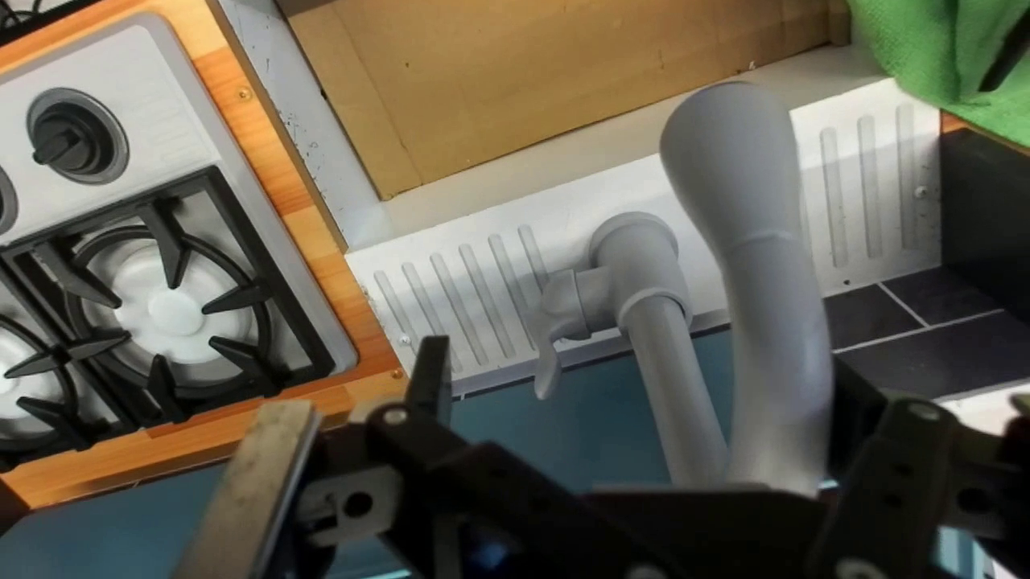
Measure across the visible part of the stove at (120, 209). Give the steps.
Real span ≈ 21.2 cm
Edges: (73, 43), (180, 421)
Span in the image = √((180 − 73)² + (421 − 43)²) = 393 px
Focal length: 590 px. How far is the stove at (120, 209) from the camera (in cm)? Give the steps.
Distance = focal length × real span / span in the image = 590 × 21.2 / 393 = 31.8 cm
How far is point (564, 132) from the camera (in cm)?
39.7
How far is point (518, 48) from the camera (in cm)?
37.0
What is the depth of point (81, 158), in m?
0.289
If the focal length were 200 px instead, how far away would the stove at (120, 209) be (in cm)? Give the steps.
Distance = focal length × real span / span in the image = 200 × 21.2 / 393 = 10.8 cm
